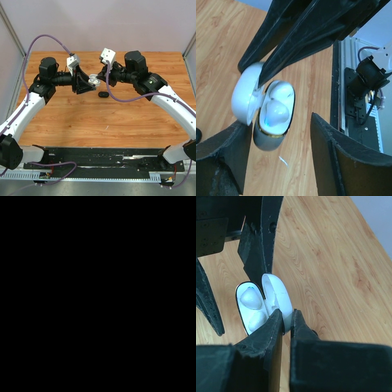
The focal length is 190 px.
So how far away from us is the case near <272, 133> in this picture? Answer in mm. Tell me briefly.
The estimated depth of the case near <272, 133> from the camera is 112mm.

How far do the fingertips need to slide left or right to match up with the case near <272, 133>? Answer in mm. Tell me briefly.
In the left-right direction, the case near <272, 133> is displaced from the claw by 5mm left.

